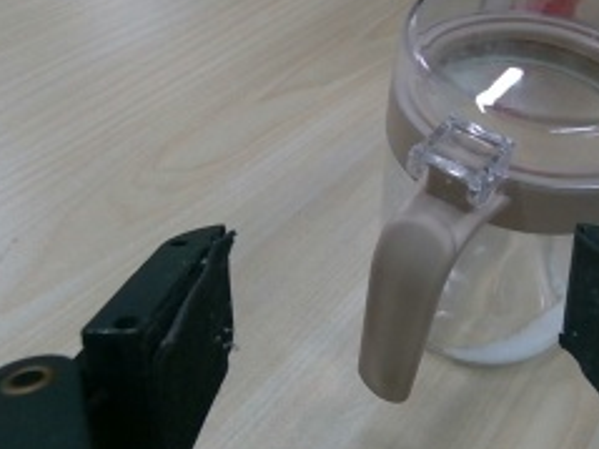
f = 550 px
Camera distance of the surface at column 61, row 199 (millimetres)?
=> I'd say 258 millimetres.
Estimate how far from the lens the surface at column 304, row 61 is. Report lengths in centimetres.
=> I'd say 32.1 centimetres.
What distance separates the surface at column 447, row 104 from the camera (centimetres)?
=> The surface at column 447, row 104 sits about 13.1 centimetres away.
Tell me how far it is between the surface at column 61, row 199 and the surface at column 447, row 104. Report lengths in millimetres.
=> Approximately 192 millimetres.
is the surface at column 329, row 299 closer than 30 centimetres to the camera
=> Yes
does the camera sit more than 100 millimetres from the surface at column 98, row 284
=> Yes
